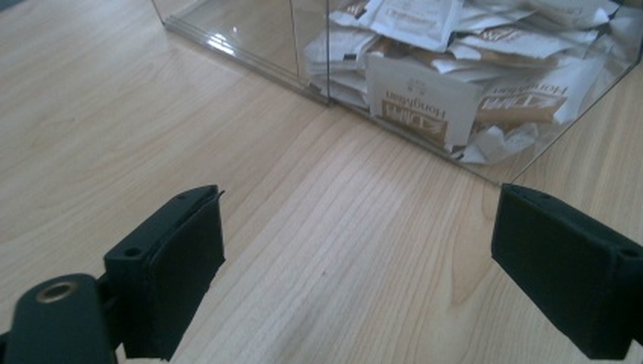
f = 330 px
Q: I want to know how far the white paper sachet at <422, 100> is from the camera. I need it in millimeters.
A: around 190 millimeters
